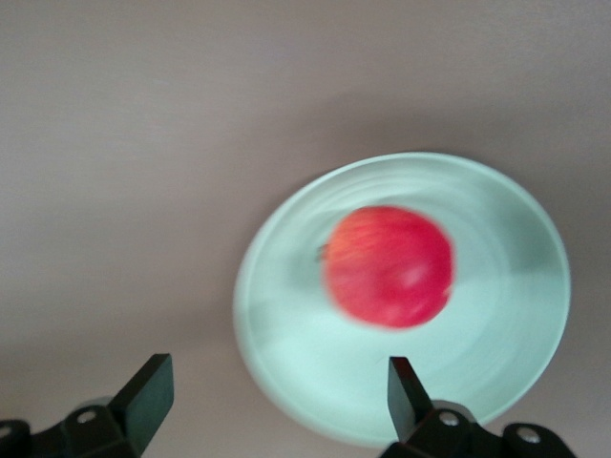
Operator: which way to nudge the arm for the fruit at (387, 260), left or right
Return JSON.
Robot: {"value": "right"}
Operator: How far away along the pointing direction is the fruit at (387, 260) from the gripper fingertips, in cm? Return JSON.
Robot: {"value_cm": 9.6}
